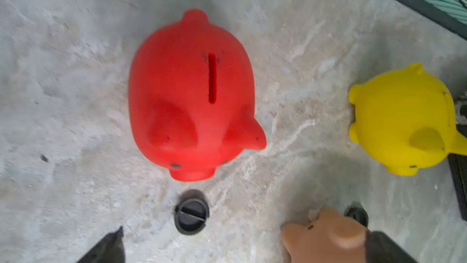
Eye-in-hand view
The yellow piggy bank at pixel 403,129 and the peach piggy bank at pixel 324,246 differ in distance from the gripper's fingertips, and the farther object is the yellow piggy bank.
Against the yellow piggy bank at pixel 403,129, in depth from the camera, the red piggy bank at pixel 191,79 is closer.
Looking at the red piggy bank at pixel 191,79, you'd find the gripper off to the right in this shot.
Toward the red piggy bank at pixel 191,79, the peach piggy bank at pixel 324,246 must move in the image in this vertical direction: up.
